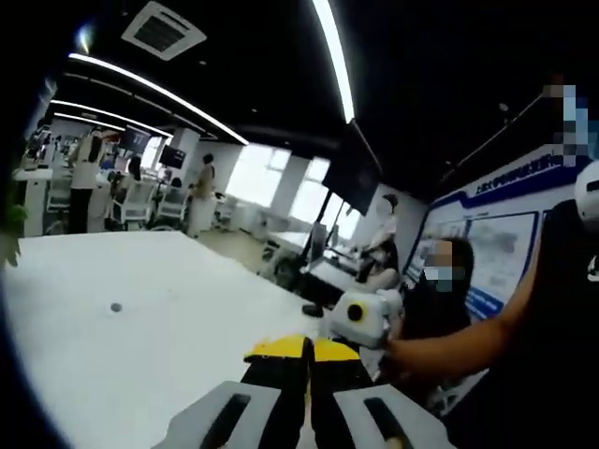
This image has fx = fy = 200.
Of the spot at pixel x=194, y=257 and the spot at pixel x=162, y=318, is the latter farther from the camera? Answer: no
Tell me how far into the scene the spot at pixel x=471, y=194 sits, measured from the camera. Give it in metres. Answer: around 1.96 m
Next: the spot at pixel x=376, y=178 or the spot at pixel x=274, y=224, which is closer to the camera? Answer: the spot at pixel x=376, y=178
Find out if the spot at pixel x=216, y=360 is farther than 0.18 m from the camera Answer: yes
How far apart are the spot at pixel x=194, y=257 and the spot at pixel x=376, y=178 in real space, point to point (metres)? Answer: around 1.19 m
